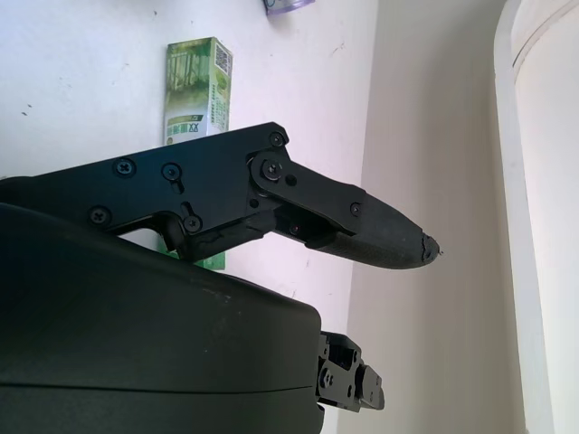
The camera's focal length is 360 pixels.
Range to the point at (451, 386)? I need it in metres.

The distance from the camera to the point at (451, 386) is 0.590 metres.

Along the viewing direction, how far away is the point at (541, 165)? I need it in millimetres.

The camera is separated from the point at (541, 165) by 648 millimetres.

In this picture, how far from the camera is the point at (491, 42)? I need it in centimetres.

The estimated depth of the point at (491, 42) from the camera is 76.0 centimetres.

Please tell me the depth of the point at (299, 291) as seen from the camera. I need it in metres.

Seen from the camera, the point at (299, 291) lies at a depth of 0.412 metres.

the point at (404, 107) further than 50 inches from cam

no

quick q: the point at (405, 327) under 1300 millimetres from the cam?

yes

